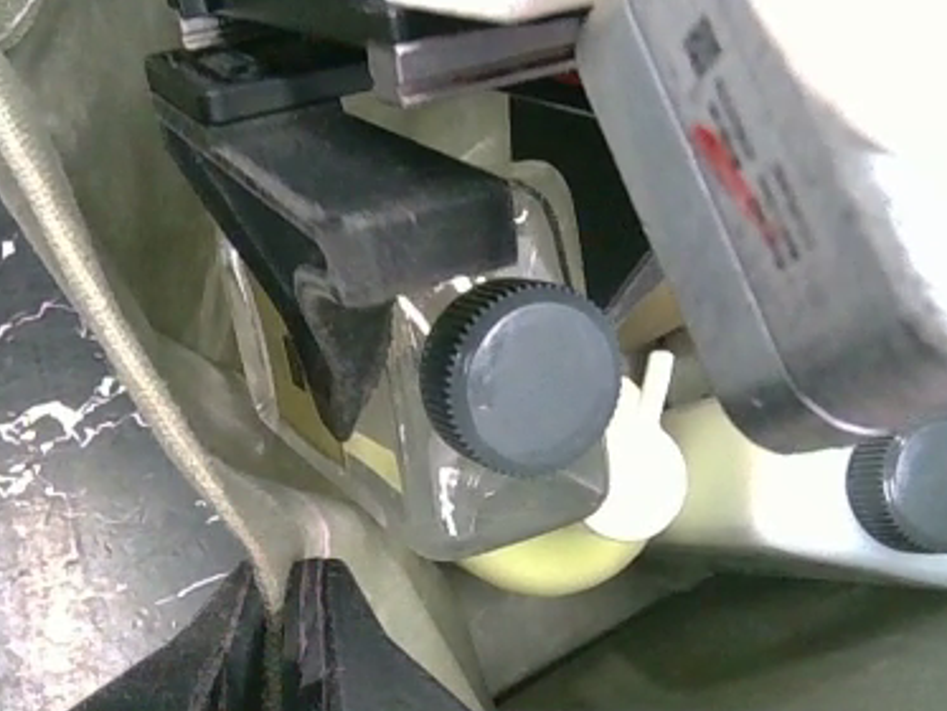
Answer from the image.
the black cap @ (519, 359) width, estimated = 0.03 m
the white cap @ (643, 504) depth value = 0.24 m
sensor-to-black cap @ (519, 359) distance = 0.17 m
